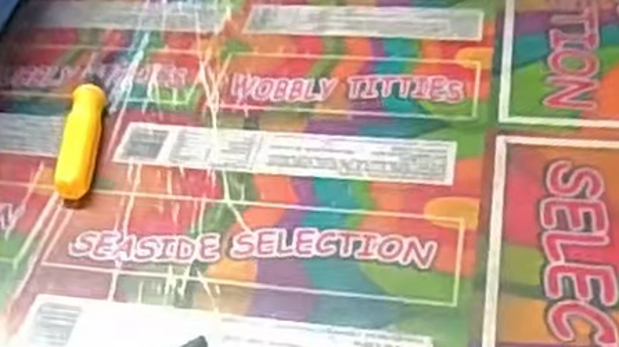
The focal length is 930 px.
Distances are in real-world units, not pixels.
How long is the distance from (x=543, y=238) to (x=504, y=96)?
0.096m

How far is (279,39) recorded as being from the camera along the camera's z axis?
19.50 inches

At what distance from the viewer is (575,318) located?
338 mm

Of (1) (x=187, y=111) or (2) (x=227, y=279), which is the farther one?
(1) (x=187, y=111)

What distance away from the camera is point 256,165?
41.7 centimetres

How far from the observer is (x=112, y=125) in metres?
0.445

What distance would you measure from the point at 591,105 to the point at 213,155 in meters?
0.173

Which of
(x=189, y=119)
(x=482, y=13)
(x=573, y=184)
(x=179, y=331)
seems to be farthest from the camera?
(x=482, y=13)

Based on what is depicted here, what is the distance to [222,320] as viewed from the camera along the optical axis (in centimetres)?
34.4

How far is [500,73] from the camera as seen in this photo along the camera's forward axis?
1.503ft

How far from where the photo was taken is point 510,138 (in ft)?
1.372

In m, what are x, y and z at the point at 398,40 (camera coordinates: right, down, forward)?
(0.045, -0.068, 0.486)

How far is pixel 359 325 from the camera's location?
341 millimetres

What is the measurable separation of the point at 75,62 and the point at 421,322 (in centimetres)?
25.0

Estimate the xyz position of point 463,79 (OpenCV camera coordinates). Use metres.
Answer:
(0.074, -0.045, 0.455)

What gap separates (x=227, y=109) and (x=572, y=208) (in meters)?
0.167

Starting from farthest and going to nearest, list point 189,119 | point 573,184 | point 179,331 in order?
point 189,119
point 573,184
point 179,331

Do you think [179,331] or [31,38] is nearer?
[179,331]

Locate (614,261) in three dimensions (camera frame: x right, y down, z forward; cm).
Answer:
(11.5, 3.4, 35.8)

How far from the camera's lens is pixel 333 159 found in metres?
0.416

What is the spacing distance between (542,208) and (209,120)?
0.524 feet

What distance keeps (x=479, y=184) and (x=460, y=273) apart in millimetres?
52

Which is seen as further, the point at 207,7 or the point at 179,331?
the point at 207,7
